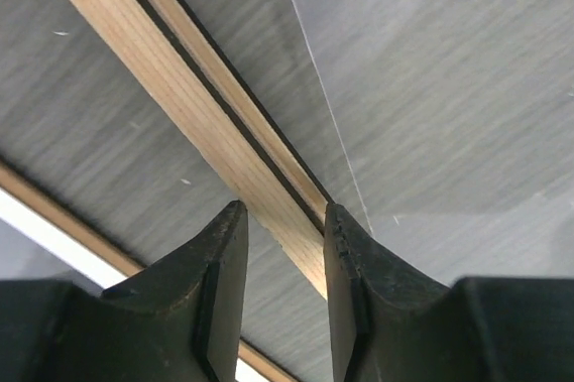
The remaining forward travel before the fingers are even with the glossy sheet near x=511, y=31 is four centimetres.
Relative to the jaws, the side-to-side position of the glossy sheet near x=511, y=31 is seven centimetres right.
